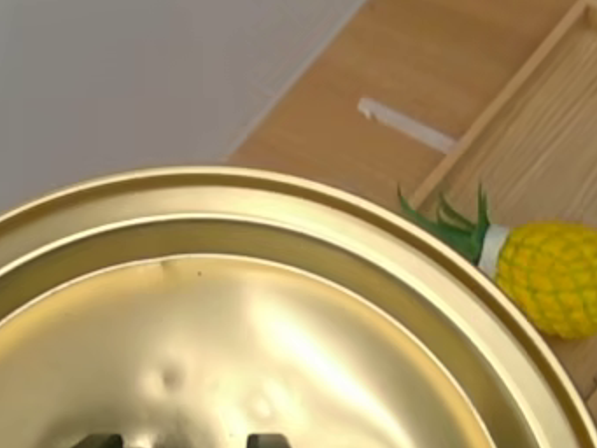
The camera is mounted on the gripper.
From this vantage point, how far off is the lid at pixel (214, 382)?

143 mm

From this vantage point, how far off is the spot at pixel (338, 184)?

491 mm

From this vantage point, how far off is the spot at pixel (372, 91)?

522 mm

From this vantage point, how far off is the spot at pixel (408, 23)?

542 mm

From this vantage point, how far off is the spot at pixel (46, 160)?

399 mm

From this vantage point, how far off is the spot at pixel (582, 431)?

135 mm

